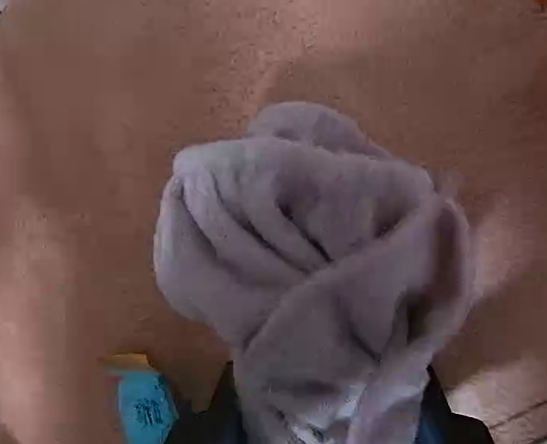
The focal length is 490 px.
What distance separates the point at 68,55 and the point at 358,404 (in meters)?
0.149

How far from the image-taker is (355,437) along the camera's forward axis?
0.287 feet

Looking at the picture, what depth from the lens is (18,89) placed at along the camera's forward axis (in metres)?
0.172

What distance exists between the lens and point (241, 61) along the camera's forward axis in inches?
5.06

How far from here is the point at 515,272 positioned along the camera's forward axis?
0.341 feet

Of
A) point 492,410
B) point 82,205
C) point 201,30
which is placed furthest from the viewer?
point 82,205

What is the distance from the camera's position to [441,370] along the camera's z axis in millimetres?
114

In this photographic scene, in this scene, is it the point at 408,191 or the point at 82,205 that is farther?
the point at 82,205

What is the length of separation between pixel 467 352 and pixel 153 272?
0.095 metres

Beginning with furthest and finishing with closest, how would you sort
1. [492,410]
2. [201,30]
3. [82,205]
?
[82,205]
[201,30]
[492,410]

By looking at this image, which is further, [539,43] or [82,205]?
[82,205]

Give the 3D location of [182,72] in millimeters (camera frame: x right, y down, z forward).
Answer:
(-27, -44, 137)

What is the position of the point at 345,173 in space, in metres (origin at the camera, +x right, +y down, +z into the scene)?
(0.013, -0.009, 0.089)

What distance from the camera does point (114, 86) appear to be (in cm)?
14.9

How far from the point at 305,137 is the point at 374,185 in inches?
0.75

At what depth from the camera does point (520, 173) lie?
0.101 meters

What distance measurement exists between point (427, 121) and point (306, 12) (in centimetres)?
4.3

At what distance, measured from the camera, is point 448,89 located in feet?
0.350

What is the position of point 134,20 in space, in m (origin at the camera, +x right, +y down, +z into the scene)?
(-0.046, -0.065, 0.143)

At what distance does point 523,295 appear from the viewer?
4.08 inches

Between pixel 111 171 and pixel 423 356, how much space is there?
0.112m

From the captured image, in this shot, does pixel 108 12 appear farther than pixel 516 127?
Yes

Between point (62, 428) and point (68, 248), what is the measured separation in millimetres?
82
